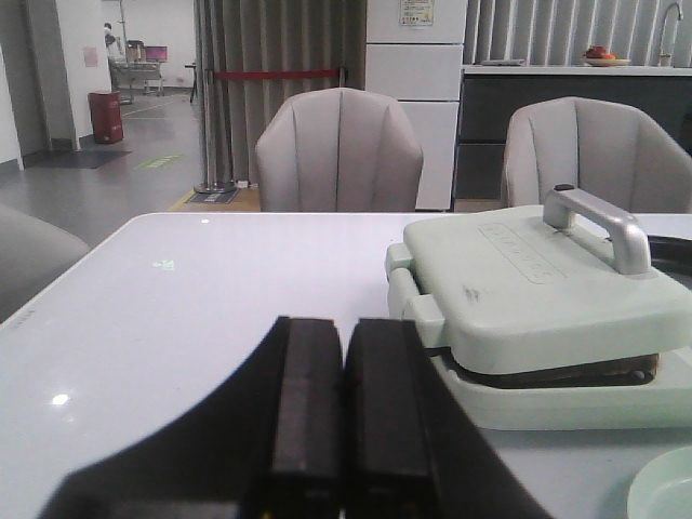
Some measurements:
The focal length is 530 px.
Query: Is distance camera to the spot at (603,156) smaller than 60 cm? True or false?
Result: False.
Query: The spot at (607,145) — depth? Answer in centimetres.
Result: 137.0
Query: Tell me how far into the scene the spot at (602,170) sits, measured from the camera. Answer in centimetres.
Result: 137.4
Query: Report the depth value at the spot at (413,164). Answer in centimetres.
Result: 150.6
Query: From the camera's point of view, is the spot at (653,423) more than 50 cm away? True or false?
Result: False.
